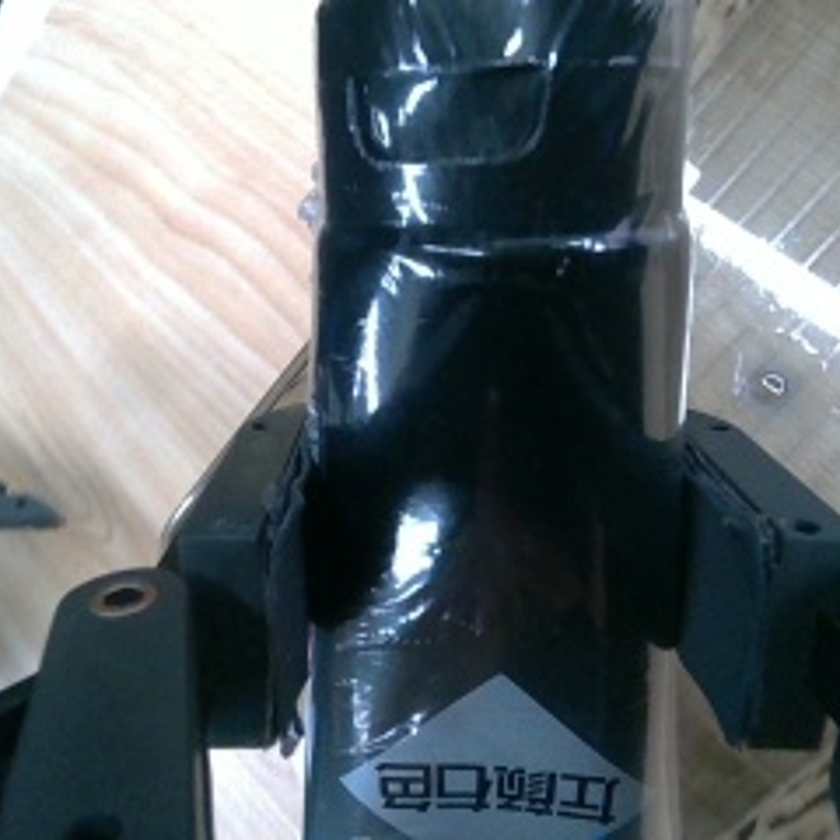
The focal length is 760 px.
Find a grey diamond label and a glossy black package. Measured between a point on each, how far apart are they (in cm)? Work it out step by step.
Grey diamond label: pixel (495, 778), depth ≈ 7.7 cm
Glossy black package: pixel (498, 341), depth ≈ 7.2 cm
Offset across the image ≈ 4.4 cm
Depth offset = 7.7 - 7.2 = 0.5 cm
Total distance = sqrt(offset across the image^2 + depth offset^2) = sqrt(4.4^2 + 0.5^2) = 4.4 cm
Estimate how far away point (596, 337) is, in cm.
7.2
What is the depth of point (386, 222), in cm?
7.3
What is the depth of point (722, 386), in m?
0.210
